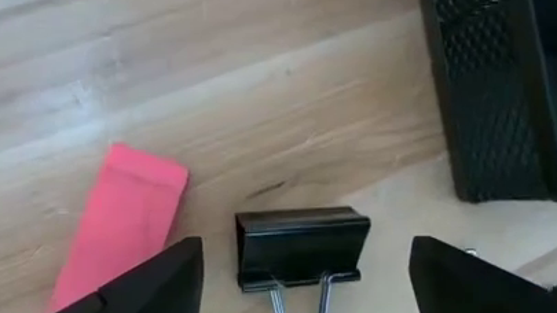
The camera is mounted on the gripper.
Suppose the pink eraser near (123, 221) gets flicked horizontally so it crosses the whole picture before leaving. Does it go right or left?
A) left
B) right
B) right
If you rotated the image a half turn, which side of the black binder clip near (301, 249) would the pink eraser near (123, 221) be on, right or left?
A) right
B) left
A) right
